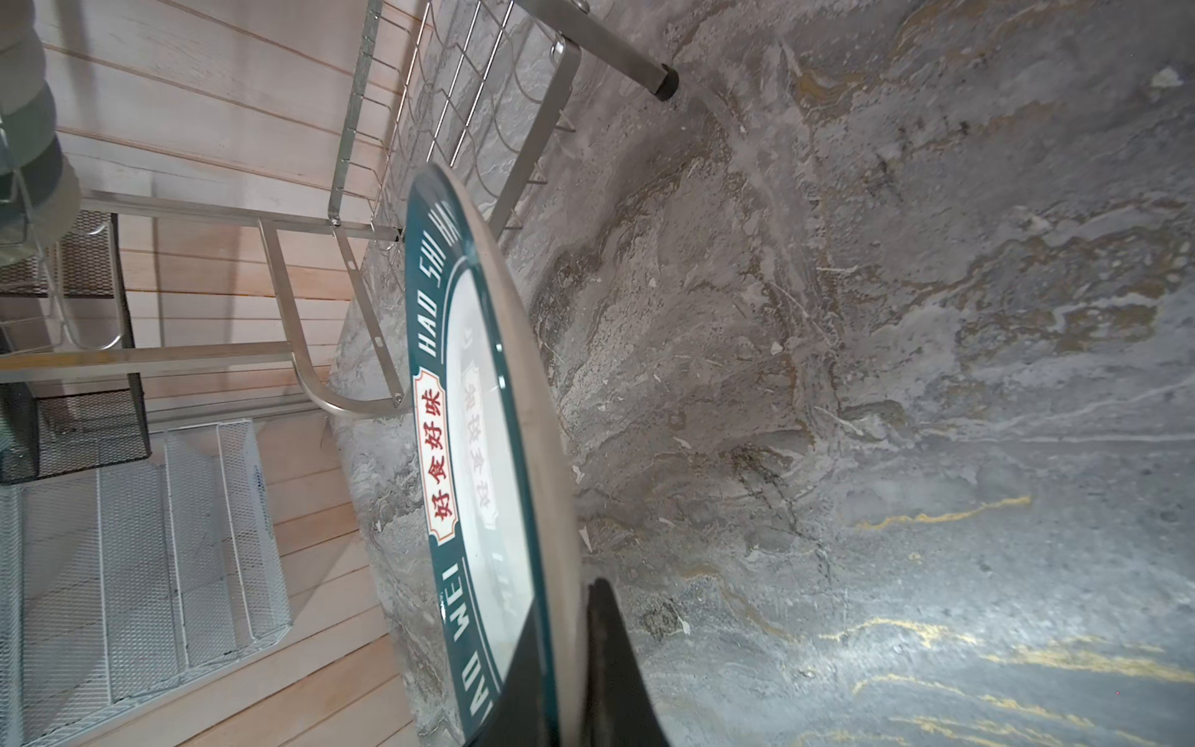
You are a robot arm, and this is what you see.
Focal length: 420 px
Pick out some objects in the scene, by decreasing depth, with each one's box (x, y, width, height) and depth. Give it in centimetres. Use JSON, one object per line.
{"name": "silver wire mesh basket", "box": [0, 420, 291, 327], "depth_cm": 56.7}
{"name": "silver wire mesh basket", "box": [329, 0, 233, 232], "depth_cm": 40.2}

